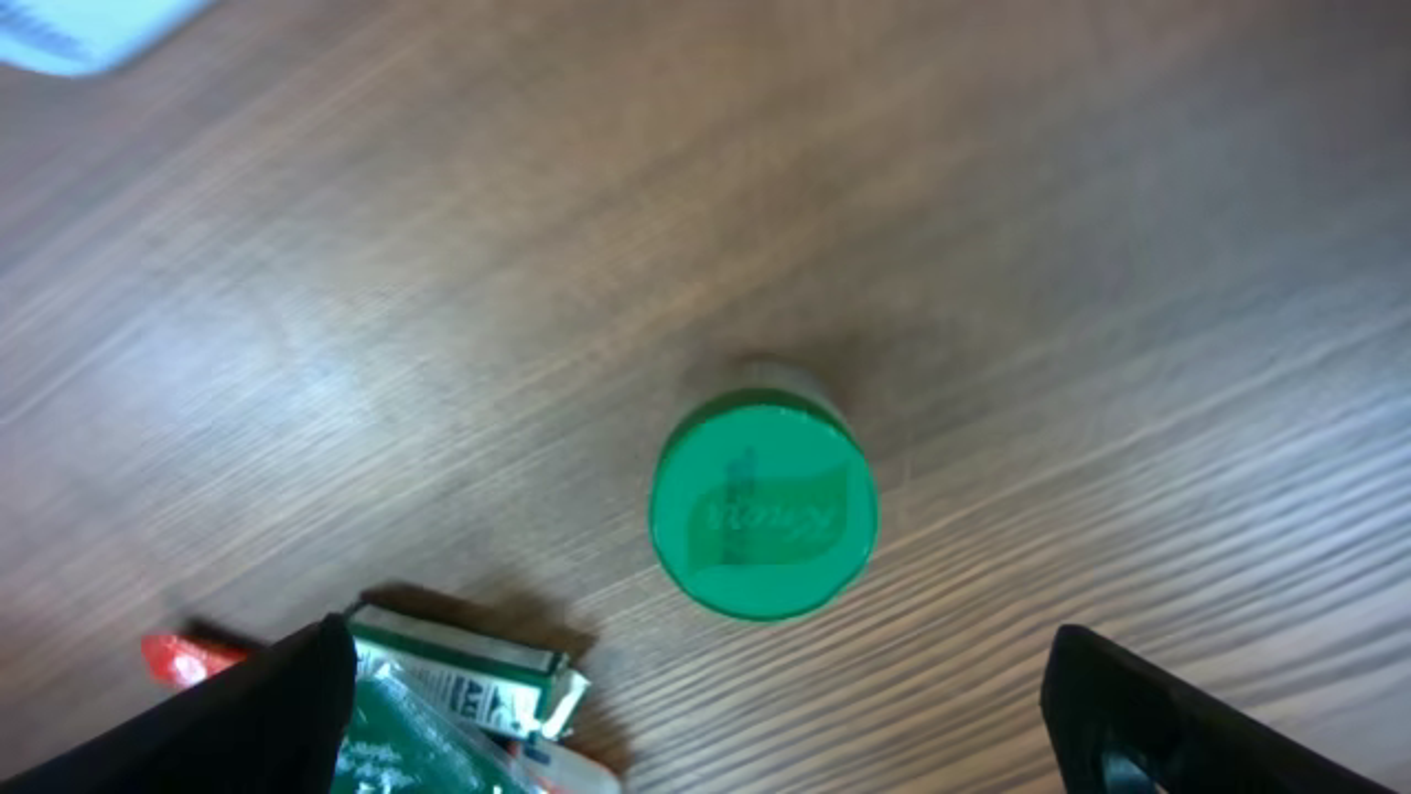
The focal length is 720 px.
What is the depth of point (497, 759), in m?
0.279
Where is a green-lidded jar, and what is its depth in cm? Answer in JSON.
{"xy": [766, 506], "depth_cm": 19.7}
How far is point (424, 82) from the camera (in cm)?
26.5
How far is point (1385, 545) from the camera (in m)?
0.281
